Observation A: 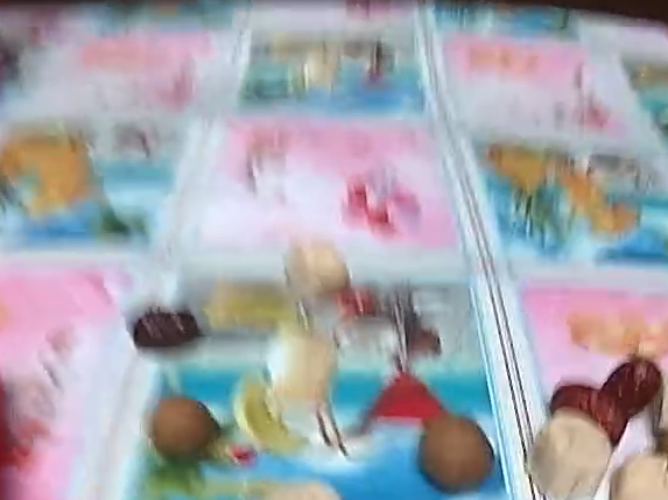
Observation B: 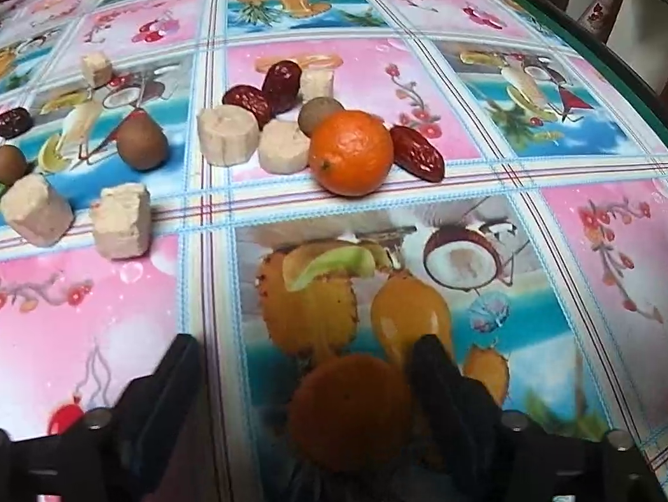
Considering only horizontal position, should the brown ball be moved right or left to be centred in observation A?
left
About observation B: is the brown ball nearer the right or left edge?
left
